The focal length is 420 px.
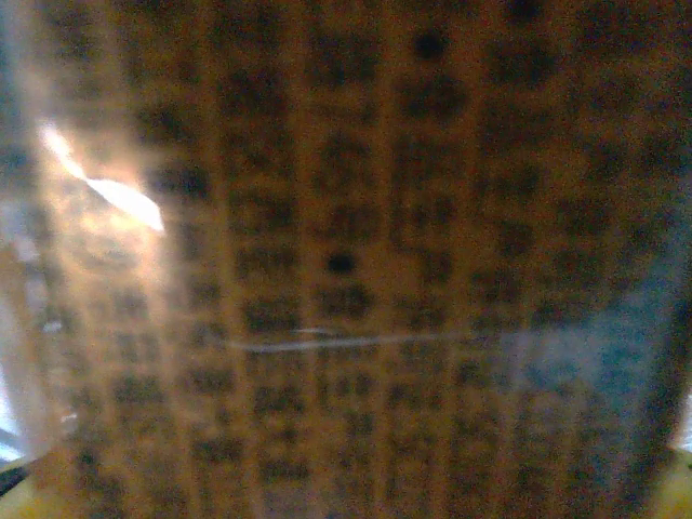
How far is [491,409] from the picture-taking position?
0.148ft

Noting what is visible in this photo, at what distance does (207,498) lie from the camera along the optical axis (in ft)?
0.149

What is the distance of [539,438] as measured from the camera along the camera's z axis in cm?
4.5

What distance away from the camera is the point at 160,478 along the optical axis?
0.146 ft

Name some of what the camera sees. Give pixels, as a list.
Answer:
- orange-labelled bottle (346, 261)

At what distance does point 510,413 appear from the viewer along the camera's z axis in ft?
0.148

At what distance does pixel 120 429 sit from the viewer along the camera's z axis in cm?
4.4

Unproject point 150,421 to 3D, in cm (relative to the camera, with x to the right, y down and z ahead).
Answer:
(-2.1, 1.6, 4.4)

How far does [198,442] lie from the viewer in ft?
0.144

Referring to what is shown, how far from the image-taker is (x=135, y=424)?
0.044 meters
